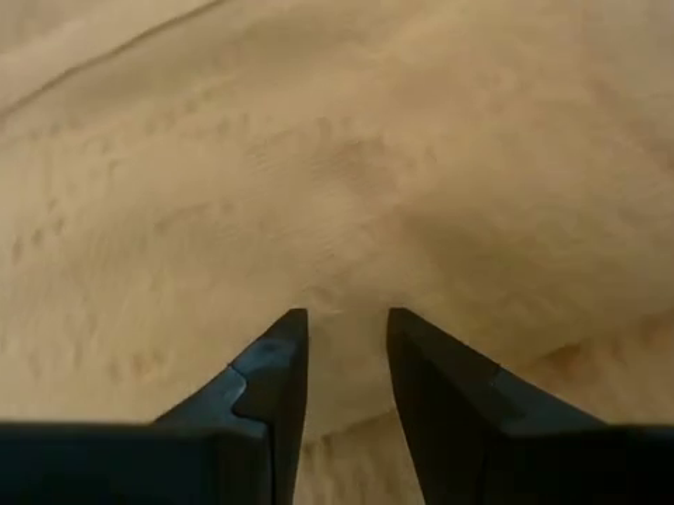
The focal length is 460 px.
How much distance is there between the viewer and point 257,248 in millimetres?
119

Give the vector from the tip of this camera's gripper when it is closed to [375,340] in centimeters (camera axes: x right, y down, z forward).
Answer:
(0.5, 0.3, 0.3)

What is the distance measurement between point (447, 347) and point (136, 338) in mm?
80

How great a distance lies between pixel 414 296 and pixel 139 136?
9.1cm

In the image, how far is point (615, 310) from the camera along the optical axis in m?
0.11

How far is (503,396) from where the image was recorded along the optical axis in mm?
64

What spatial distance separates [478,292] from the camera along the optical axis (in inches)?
4.49

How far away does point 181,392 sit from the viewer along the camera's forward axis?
11.2 centimetres

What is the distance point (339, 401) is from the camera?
0.11m

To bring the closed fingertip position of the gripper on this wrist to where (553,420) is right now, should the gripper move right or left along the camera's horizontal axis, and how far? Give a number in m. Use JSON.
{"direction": "right", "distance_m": 0.023}

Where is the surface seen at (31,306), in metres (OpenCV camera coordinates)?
(-0.084, 0.015, 0.119)

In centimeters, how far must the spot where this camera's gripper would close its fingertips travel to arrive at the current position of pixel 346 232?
2.5

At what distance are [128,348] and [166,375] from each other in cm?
1.3

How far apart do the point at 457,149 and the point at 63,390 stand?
0.12 meters

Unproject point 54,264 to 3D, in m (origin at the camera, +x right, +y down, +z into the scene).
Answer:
(-0.079, 0.003, 0.120)

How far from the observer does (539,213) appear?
0.377ft

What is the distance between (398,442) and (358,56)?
0.348 feet

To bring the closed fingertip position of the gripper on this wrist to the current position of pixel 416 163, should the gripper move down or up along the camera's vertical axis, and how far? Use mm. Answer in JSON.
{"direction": "up", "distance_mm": 42}

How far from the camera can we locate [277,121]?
0.13 meters

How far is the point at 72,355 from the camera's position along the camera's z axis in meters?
0.12

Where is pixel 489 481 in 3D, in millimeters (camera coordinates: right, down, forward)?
(21, 32, 64)

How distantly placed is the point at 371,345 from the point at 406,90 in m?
0.07
